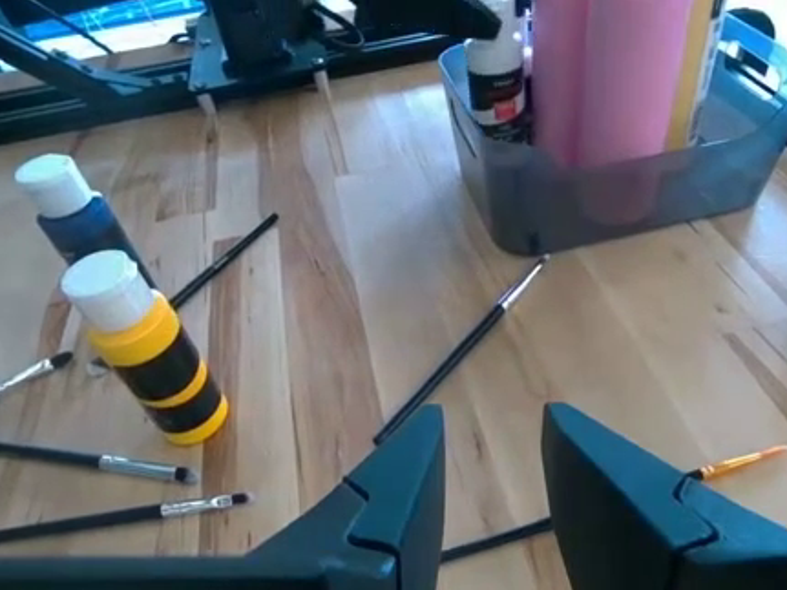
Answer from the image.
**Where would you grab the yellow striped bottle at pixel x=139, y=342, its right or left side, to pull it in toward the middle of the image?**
Right.

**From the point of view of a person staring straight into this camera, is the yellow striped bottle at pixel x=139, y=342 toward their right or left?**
Right.

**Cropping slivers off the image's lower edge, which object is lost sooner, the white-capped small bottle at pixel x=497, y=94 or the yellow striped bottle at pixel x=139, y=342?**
The yellow striped bottle.

